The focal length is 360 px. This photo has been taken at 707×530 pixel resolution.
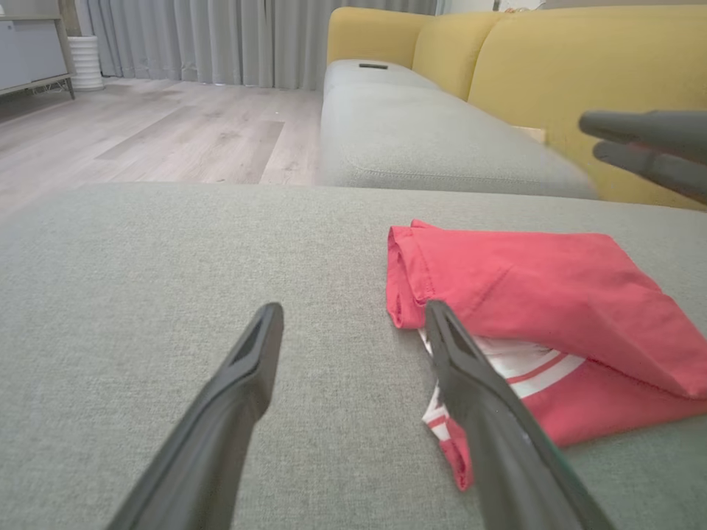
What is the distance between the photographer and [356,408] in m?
0.200

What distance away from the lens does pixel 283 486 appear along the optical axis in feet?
0.548

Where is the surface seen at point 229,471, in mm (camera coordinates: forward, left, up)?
(66, 24, -39)

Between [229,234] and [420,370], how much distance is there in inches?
8.56

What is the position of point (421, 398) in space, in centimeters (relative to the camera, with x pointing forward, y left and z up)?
(20.8, -4.0, -7.9)

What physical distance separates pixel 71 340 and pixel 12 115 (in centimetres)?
269.8

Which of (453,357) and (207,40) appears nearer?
(453,357)

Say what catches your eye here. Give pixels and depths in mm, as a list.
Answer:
- garment (543, 294): 214 mm

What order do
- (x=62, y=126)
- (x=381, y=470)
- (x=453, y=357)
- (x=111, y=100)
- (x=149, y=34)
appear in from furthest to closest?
(x=149, y=34)
(x=111, y=100)
(x=62, y=126)
(x=381, y=470)
(x=453, y=357)

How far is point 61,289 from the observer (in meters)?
0.260

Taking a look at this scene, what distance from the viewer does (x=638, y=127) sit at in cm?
15.3

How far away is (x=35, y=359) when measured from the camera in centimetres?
20.8

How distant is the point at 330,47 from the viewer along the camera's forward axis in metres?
2.711

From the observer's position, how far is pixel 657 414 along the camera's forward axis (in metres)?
0.203

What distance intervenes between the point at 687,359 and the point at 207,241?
370mm

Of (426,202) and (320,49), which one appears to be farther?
(320,49)

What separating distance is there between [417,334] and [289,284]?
105 mm

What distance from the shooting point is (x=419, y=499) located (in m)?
0.169
